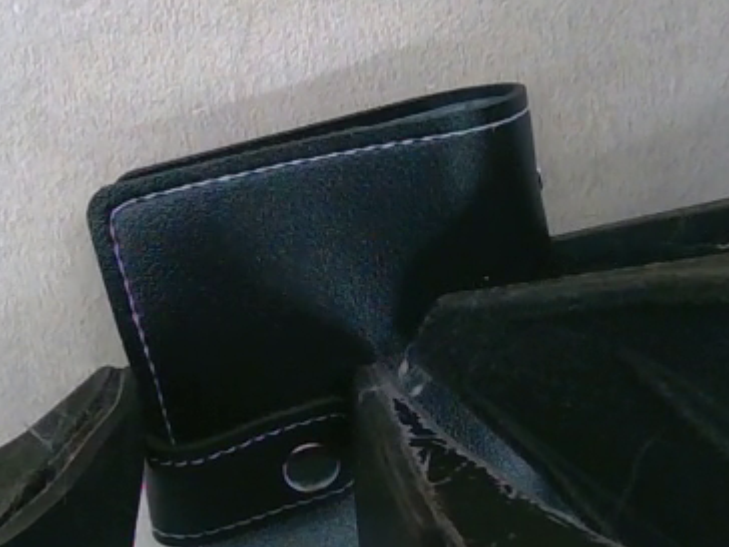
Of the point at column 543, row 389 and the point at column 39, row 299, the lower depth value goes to the point at column 543, row 389.
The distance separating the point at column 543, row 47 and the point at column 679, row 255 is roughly 4 cm.
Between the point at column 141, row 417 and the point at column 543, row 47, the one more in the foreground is the point at column 141, row 417.
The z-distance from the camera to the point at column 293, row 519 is 15 cm.
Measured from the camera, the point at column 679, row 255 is 15 cm away.
